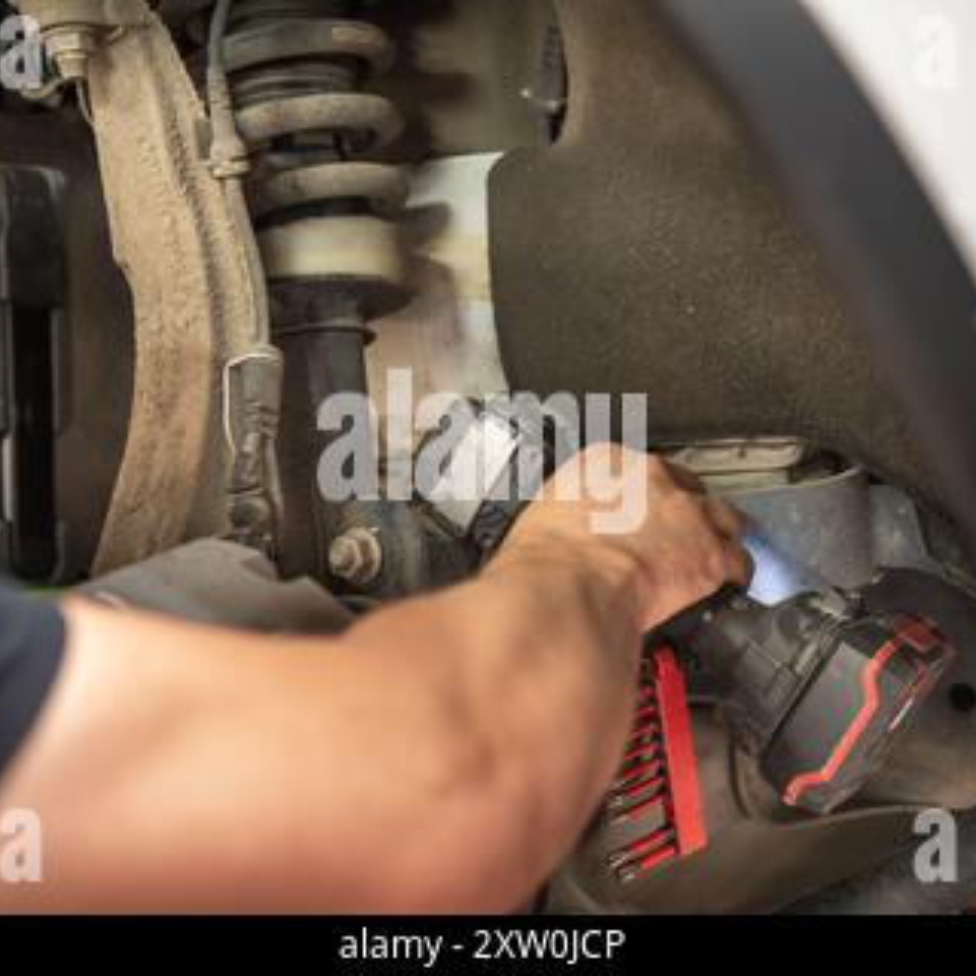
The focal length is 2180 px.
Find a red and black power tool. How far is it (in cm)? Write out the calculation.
Location: (715, 654)
Opposite edges: (440, 471), (873, 770)
Size in the image = sqrt((873 - 440)^2 + (770 - 471)^2) = 526 px
True size ≈ 21.0 cm
Distance from the camera = focal length * true size / size in the image = 2180 * 21.0 / 526 = 87.0 cm
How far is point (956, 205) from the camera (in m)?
0.680
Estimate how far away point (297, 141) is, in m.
0.907
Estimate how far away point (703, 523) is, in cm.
85.8
